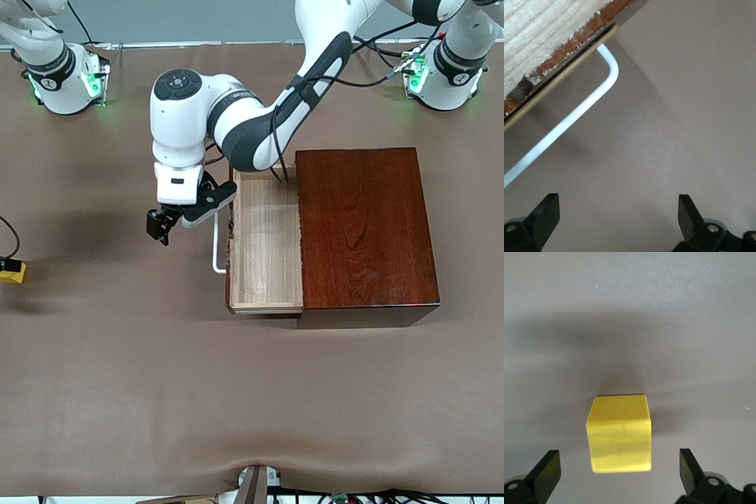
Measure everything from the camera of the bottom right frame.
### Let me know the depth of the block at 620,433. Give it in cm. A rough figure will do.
roughly 16cm

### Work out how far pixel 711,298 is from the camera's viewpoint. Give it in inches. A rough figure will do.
roughly 7in

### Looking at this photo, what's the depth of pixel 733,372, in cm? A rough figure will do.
roughly 19cm

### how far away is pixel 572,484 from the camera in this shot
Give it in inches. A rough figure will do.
roughly 9in

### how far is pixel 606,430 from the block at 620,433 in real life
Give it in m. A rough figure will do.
roughly 0.01m

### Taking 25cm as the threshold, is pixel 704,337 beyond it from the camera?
no

